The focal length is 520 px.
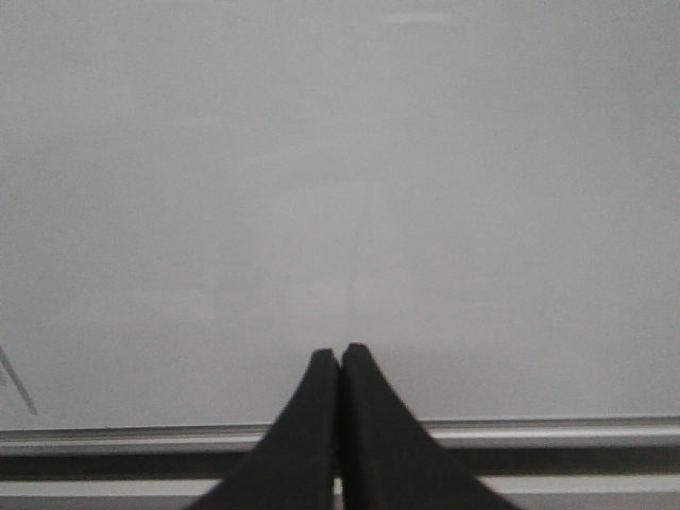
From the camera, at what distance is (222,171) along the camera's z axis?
282 millimetres

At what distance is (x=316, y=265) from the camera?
29.5 centimetres

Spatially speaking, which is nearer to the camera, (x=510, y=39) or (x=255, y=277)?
(x=510, y=39)

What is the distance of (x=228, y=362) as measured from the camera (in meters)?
0.327

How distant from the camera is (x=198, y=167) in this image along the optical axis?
28.3 centimetres

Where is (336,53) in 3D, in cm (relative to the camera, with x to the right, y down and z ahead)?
(-0.4, -9.1, 25.1)

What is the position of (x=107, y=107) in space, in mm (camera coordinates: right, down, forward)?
(-125, -72, 276)

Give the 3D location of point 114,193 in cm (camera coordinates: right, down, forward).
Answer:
(-12.9, -2.8, 29.4)

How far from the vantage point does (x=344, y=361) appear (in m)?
0.105

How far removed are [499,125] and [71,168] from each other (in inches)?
9.08

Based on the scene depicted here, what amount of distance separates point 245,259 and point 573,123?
0.185 meters

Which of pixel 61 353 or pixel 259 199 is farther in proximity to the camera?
pixel 61 353

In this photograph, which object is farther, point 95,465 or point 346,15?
point 95,465

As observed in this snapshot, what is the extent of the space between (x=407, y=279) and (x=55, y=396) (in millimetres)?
253

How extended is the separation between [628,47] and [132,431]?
369 millimetres

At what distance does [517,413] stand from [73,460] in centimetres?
31.5

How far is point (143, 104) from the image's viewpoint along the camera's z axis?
10.76 inches

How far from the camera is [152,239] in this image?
0.302 meters

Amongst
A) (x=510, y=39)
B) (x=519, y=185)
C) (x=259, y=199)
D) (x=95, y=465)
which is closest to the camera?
(x=510, y=39)

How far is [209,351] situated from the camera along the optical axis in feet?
1.068

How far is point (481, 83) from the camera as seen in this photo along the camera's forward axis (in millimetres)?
246

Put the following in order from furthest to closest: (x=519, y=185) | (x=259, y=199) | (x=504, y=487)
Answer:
(x=504, y=487)
(x=259, y=199)
(x=519, y=185)

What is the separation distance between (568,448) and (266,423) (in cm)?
19.0
